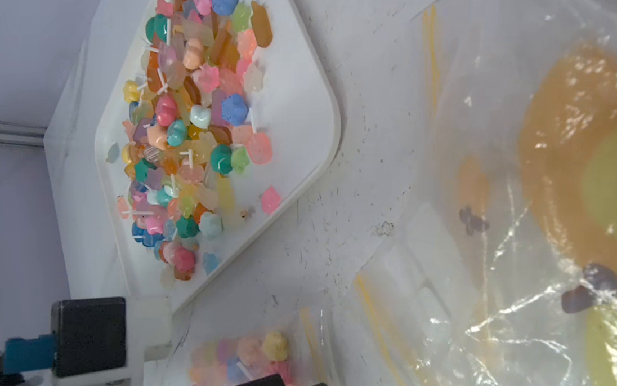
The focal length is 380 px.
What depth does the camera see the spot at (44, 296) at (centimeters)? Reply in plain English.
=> The spot at (44, 296) lies at roughly 74.1 cm from the camera.
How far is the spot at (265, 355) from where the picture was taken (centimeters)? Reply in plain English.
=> In camera coordinates, the spot at (265, 355) has a depth of 30.6 cm.
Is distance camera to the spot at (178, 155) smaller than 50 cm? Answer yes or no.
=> yes
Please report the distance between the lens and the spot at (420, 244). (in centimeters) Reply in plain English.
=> The z-distance from the camera to the spot at (420, 244) is 21.2 cm.
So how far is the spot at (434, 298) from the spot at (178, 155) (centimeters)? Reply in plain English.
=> The 3D distance between the spot at (434, 298) and the spot at (178, 155) comes to 27.7 cm.
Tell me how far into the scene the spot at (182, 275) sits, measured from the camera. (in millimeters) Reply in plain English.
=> The spot at (182, 275) is at a depth of 414 mm.
